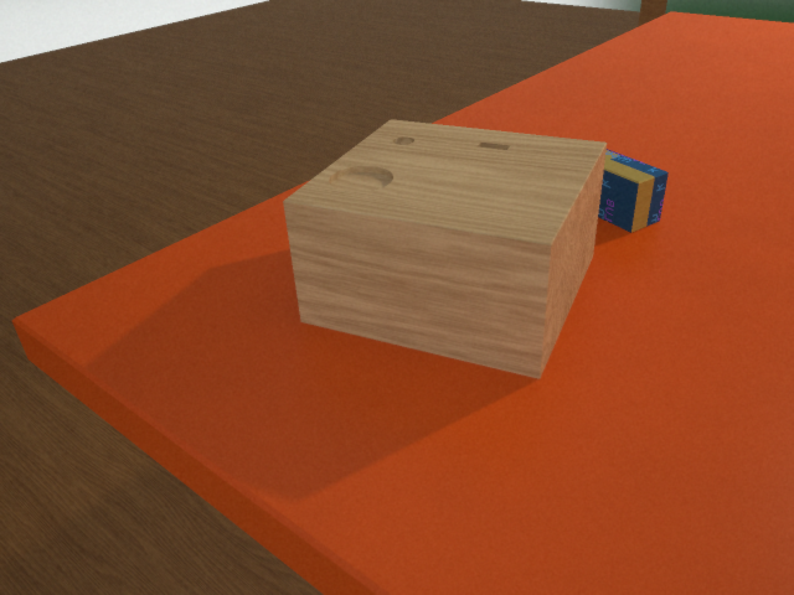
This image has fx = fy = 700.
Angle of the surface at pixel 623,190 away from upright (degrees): 0
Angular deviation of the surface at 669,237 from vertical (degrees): 90
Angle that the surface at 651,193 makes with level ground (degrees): 90
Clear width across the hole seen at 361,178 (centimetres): 3.1
